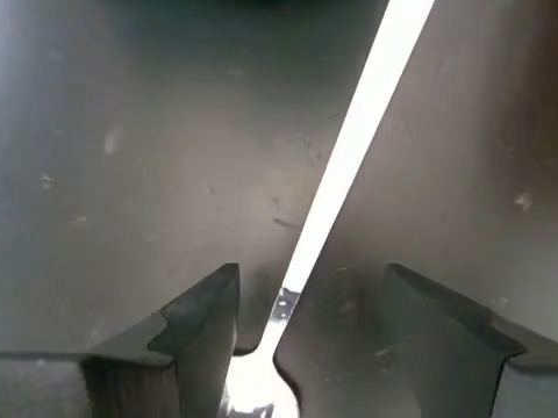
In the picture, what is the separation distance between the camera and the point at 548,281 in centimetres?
12.6

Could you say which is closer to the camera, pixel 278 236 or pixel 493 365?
pixel 493 365

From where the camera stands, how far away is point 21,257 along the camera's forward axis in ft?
0.480

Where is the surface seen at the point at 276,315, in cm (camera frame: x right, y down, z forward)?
(-0.1, 3.8, 13.4)

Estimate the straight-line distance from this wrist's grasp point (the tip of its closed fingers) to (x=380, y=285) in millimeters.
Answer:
35

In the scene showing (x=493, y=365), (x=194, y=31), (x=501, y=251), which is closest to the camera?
(x=493, y=365)

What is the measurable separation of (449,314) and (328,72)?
10.1 centimetres

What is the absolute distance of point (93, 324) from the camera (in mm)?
141

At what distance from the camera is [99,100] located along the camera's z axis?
0.494 ft

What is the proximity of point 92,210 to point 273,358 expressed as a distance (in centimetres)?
8.9

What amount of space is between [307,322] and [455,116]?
0.091 metres

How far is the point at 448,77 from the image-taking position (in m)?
0.137

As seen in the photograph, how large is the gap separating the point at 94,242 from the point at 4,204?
0.043 metres

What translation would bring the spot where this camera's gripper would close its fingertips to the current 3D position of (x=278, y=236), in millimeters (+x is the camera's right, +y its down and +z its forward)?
(-9, -10, 28)

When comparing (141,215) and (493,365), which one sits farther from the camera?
(141,215)

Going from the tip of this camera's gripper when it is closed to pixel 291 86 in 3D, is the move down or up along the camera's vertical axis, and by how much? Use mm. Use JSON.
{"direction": "up", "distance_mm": 67}

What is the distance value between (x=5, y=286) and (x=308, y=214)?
0.402 ft

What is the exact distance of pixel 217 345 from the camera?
0.260 ft

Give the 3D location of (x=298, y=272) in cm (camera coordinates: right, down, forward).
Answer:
(0.7, 2.3, 13.5)

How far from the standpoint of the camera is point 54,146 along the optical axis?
0.150 m

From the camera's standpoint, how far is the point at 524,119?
133mm

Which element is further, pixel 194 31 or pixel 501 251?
pixel 194 31

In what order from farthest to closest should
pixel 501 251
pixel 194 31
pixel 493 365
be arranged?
1. pixel 194 31
2. pixel 501 251
3. pixel 493 365

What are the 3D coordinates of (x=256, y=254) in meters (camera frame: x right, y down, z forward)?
(-0.008, 0.017, 0.138)

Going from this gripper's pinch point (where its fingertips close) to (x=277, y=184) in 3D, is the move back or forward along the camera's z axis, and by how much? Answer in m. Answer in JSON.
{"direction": "forward", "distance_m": 0.030}

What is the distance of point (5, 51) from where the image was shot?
15.8 centimetres

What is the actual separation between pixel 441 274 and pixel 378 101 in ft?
0.216
